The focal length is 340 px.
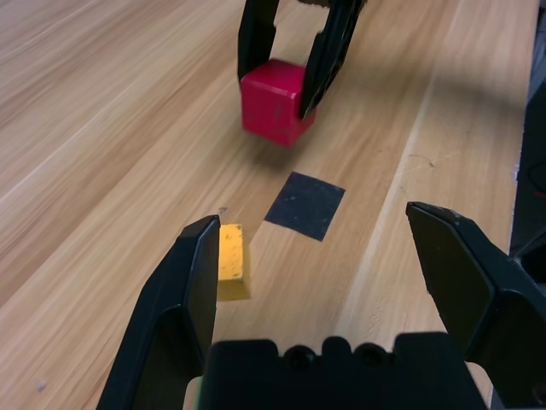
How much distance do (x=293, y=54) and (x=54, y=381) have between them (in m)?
0.38

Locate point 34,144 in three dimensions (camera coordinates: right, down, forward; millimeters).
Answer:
(-231, -60, 322)

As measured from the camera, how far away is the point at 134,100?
1.180ft

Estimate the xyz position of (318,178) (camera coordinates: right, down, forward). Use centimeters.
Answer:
(3.8, -2.4, 29.1)

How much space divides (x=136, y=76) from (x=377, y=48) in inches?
11.03

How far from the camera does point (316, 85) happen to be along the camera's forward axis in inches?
8.64

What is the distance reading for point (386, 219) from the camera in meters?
0.26

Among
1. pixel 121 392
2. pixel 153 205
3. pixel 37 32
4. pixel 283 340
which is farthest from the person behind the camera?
pixel 37 32

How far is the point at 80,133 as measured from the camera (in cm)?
33.4

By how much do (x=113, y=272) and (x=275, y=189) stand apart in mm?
141

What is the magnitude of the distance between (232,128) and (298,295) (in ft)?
0.59

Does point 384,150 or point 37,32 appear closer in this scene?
point 384,150

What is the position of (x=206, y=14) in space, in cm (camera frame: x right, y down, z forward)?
(-9.1, -25.8, 44.9)

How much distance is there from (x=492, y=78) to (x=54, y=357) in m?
0.46

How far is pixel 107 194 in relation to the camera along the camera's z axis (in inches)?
11.55

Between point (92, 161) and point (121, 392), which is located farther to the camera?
point (92, 161)

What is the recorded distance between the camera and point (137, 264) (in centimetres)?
25.4

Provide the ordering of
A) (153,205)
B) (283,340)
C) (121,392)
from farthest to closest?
(153,205) → (283,340) → (121,392)

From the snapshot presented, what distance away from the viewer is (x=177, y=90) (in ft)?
1.21

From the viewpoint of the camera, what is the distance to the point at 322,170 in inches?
11.66

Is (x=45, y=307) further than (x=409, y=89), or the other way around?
(x=409, y=89)

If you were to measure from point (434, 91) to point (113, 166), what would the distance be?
0.32 meters

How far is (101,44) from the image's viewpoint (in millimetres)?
407
